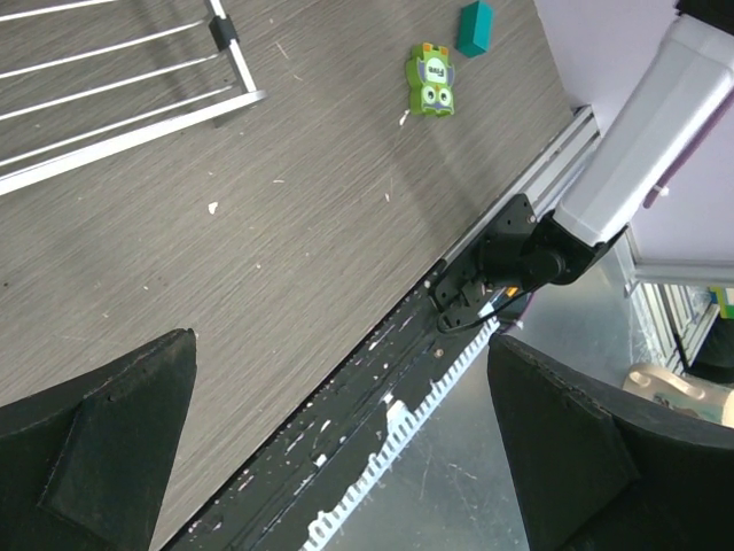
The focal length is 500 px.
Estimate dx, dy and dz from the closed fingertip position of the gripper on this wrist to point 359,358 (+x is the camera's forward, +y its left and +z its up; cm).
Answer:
(35.1, 0.0, -6.5)

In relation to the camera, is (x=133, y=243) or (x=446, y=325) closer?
(x=133, y=243)

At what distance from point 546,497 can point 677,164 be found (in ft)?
1.53

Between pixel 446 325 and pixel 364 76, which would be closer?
pixel 364 76

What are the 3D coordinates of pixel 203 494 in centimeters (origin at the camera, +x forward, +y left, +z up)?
(40.8, 13.8, -18.3)

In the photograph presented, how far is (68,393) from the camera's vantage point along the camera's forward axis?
3.58 inches

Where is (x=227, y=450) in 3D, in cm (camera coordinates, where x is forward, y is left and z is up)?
(41.8, 12.0, -15.0)

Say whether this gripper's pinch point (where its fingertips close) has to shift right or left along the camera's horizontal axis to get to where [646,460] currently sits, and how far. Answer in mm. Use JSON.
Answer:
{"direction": "right", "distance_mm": 47}

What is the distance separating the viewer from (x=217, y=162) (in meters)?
0.40

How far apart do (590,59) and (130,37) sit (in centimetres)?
59.2

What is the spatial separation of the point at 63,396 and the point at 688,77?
42.4 centimetres

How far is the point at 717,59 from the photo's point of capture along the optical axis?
13.52 inches

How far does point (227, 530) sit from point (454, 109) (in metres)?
0.49

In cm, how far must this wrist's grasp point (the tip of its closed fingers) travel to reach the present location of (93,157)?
21.3

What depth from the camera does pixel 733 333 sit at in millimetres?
1506

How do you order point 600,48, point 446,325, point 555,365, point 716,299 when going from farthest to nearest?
point 716,299 → point 600,48 → point 446,325 → point 555,365

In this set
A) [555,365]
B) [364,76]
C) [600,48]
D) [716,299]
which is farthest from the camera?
[716,299]

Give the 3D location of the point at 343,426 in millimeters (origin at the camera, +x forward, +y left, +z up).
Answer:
(492, 24, -150)

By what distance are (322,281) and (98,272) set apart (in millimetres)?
194

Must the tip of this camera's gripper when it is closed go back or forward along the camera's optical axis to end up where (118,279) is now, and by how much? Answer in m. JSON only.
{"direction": "forward", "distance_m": 0.211}

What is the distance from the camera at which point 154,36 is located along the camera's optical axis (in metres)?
0.36

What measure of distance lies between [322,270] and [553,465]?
37.9 centimetres

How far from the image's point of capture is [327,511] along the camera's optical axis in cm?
48.4

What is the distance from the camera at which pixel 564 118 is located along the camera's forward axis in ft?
2.30

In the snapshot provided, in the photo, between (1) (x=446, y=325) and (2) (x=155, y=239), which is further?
(1) (x=446, y=325)

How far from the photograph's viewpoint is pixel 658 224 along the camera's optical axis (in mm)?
778

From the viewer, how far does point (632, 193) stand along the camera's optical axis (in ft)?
1.39
